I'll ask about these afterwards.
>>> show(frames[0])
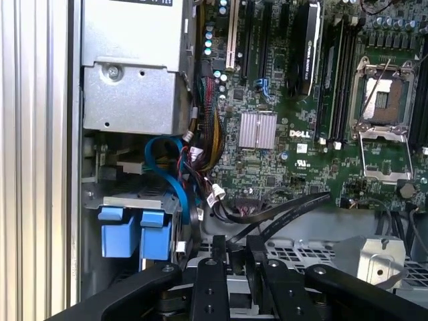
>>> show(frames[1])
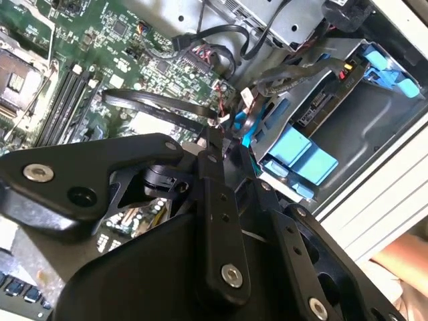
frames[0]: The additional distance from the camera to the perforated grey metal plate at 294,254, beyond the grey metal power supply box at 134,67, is 0.16 meters.
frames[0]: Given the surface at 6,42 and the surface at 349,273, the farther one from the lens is the surface at 6,42.
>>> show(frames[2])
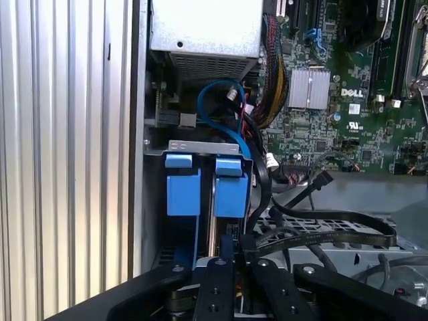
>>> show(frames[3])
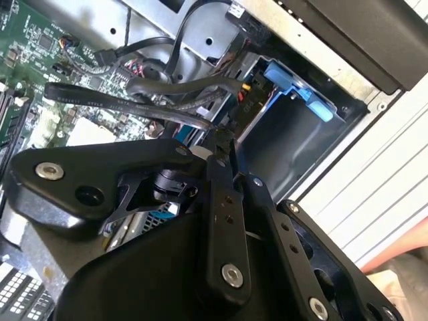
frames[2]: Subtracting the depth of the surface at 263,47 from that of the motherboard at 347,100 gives 0.07 meters.
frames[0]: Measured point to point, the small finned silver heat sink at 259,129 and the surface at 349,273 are 0.19 meters apart.
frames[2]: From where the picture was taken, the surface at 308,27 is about 0.29 meters away.
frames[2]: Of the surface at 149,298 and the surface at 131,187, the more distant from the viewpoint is the surface at 131,187.
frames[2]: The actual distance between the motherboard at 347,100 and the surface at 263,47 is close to 0.13 meters.
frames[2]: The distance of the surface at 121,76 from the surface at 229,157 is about 0.21 meters.
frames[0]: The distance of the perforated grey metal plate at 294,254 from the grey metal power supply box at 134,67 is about 0.29 meters.
